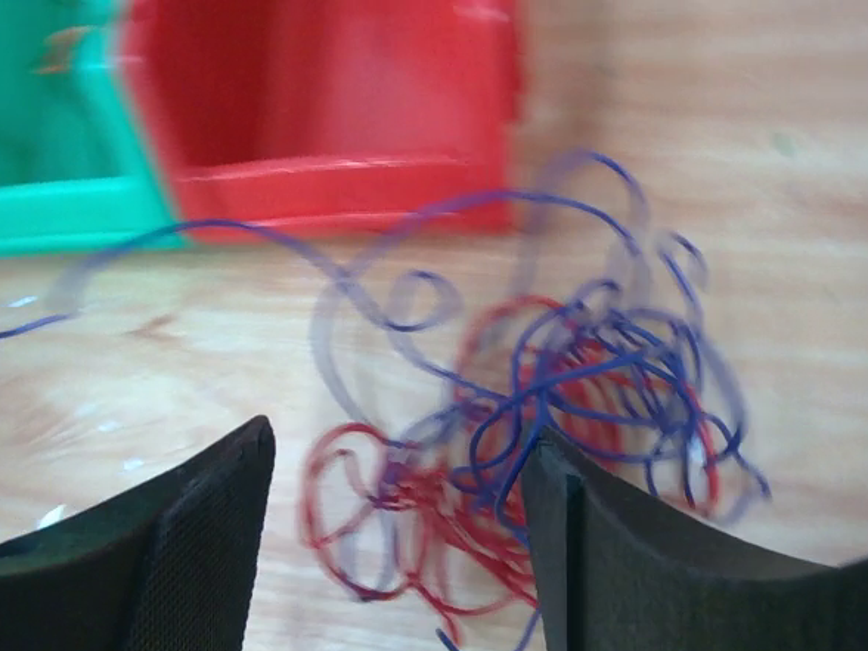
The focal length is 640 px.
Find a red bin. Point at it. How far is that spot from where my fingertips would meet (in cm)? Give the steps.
Where the fingertips would meet: at (398, 434), depth ≈ 14.9 cm
Red bin: at (326, 107), depth ≈ 26.1 cm
Ahead = object depth − fingertip depth = 26.1 − 14.9 = 11.2 cm
Right of the fingertips ≈ -3.4 cm
Down from the fingertips ≈ -12.0 cm
Straight-line distance = √(ahead² + right² + down²) = √(11.2² + (-3.4)² + (-12.0)²) = 16.8 cm
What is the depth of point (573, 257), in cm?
22.5
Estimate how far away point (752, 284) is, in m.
0.21
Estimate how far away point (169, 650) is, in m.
0.09
